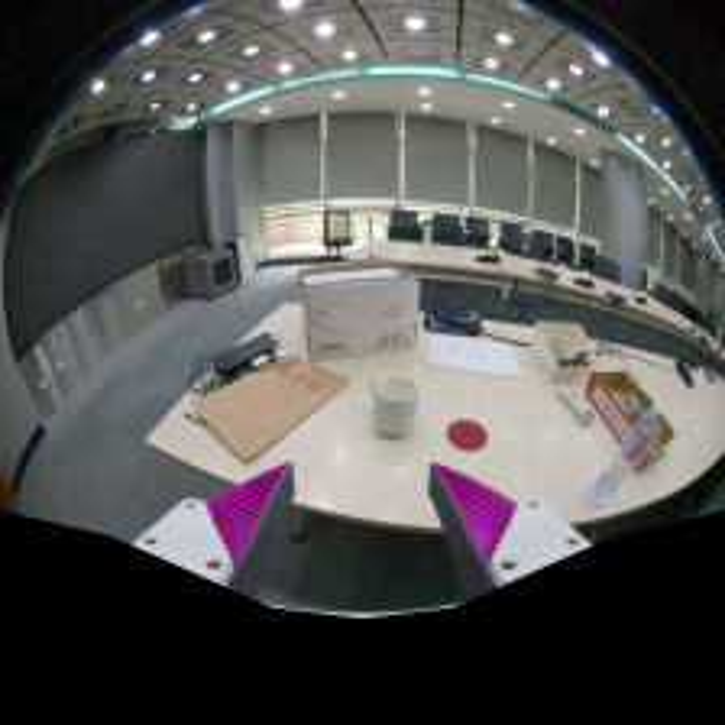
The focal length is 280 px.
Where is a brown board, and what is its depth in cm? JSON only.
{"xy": [267, 406], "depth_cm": 63.5}
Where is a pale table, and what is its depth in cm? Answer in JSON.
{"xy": [325, 454], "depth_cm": 52.7}
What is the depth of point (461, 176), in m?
4.272
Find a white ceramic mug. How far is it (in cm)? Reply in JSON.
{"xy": [396, 406], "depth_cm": 51.4}
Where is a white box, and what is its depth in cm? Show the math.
Position in the image: (360, 312)
Edge pixels: (306, 315), (419, 303)
Size in pixels = sqrt((419 - 306)^2 + (315 - 303)^2) = 114 px
Actual size ≈ 31.3 cm
Distance = focal length * actual size / size in pixels = 280 * 31.3 / 114 = 76.9 cm
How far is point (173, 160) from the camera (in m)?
2.360
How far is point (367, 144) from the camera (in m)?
4.026
